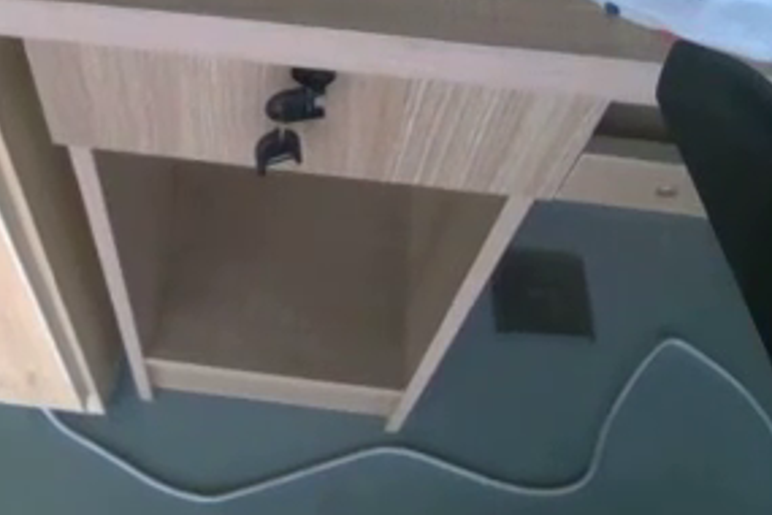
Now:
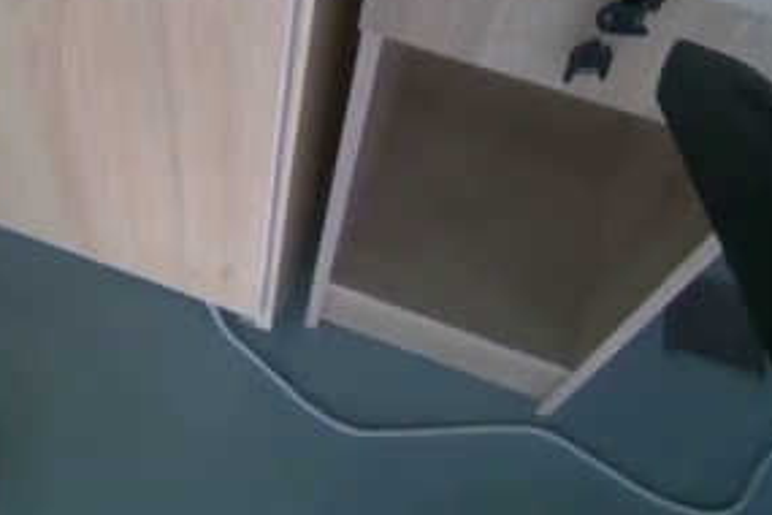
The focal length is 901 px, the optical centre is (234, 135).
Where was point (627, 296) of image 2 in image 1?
[430, 317]
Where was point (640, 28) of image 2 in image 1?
[316, 110]
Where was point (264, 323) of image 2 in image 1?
[93, 409]
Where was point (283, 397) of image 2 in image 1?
[129, 480]
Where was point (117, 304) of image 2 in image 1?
out of view
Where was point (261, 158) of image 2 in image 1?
[11, 277]
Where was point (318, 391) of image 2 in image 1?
[165, 465]
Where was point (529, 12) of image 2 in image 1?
[209, 106]
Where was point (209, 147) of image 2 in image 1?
out of view
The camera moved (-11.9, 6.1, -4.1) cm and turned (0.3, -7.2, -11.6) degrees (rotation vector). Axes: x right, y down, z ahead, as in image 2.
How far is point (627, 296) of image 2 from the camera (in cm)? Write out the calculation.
Match in image 1: (430, 317)
Lens distortion: small
Without the rotation = (430, 317) rotated by (-0.3, 7.2, 11.6) degrees = (509, 377)
Shift in x = 509 - 627 = -118 px
Pixels from centre = 509 - 234 = 275 px
Depth = (focal length * move right - pixels from centre * move ahead) / shift = (901 * (-11.9) - 275 * (-4.1)) / (-118) = (-10721.9 - (-1127.5)) / (-118) = -9594.4 / (-118) = 81.3 cm
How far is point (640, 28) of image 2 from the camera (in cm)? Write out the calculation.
Match in image 1: (316, 110)
Lens distortion: small
Without the rotation = (316, 110) rotated by (-0.3, 7.2, 11.6) degrees = (434, 143)
Shift in x = 434 - 640 = -206 px
Pixels from centre = 434 - 234 = 200 px
Depth = (focal length * move right - pixels from centre * move ahead) / shift = (901 * (-11.9) - 200 * (-4.1)) / (-206) = (-10721.9 - (-820)) / (-206) = -9901.9 / (-206) = 48.1 cm
